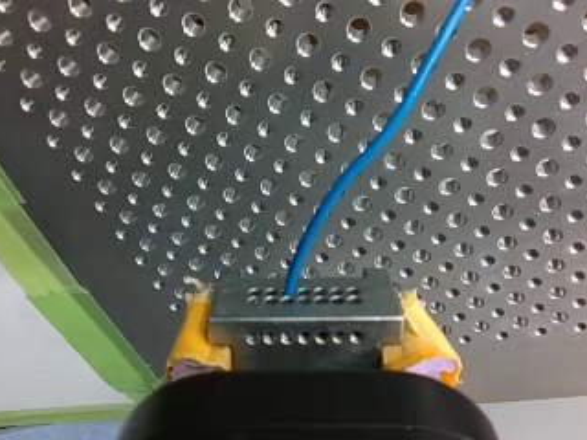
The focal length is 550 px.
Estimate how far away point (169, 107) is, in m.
0.241
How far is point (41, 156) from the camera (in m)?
0.270
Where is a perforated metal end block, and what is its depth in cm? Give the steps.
Location: (321, 329)
Opposite edges: (209, 324), (401, 317)
Span in pixels = √((401 - 209)² + (324 - 317)²) = 192 px
Real span ≈ 3.7 cm
Depth = focal length · real span / span in pixels = 550 · 3.7 / 192 = 10.6 cm
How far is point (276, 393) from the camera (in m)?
0.081
